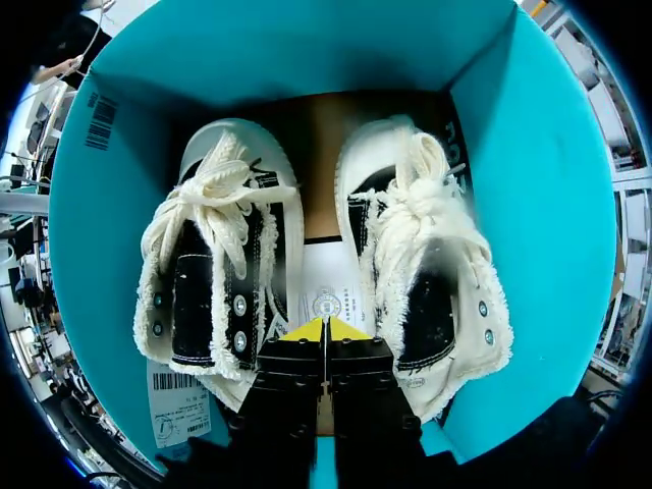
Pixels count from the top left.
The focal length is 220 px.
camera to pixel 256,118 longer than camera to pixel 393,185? Yes
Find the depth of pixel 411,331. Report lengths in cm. About 10.5 cm
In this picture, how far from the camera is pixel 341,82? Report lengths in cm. About 14.9 cm
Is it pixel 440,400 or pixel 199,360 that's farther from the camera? Pixel 440,400
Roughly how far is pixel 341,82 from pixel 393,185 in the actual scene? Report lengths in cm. About 11.4 cm
